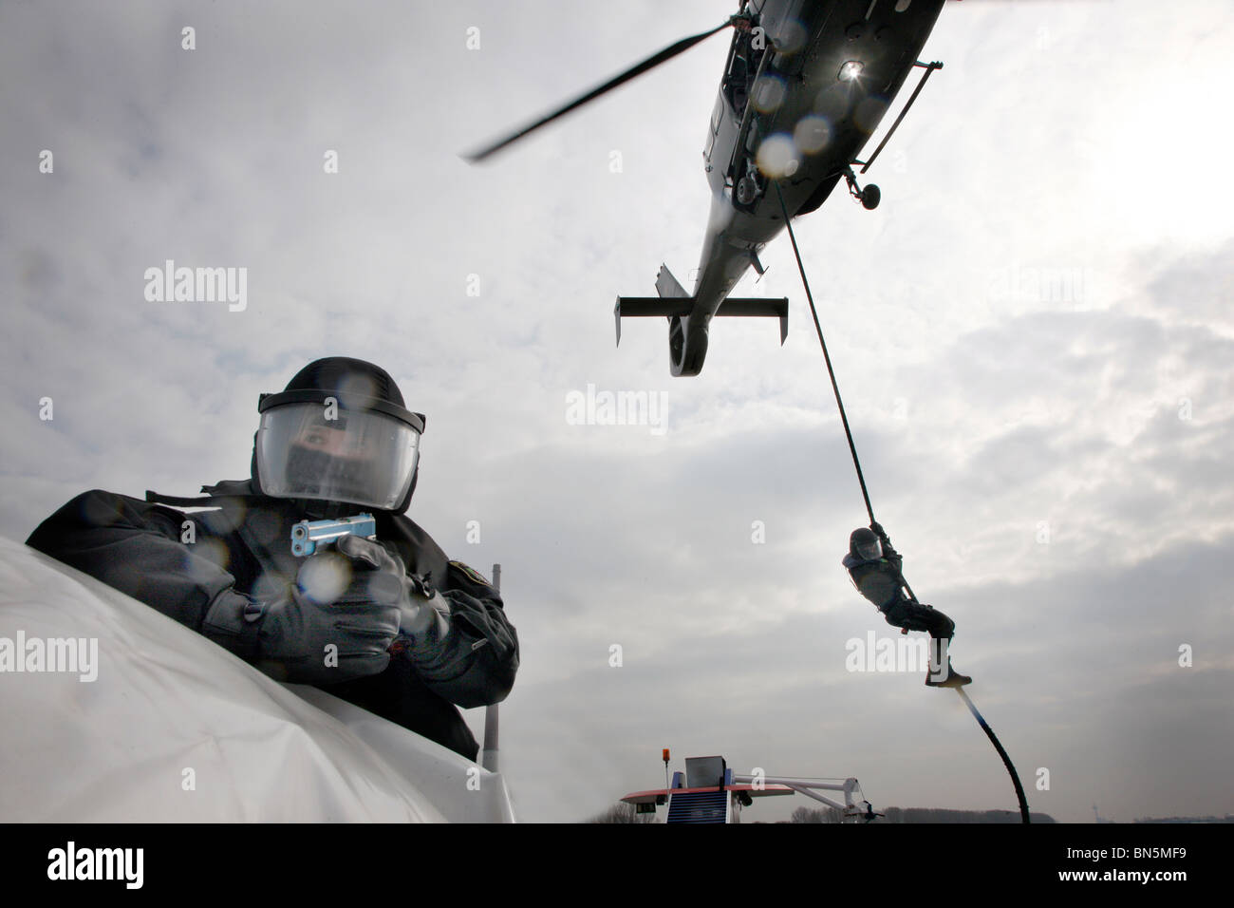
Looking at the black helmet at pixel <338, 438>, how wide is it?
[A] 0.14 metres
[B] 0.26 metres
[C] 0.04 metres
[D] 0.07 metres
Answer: [B]
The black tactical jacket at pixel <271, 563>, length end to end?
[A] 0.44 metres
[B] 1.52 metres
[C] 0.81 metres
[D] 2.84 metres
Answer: [C]
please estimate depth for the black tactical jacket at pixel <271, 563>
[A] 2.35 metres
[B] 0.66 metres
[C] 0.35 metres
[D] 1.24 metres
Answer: [D]
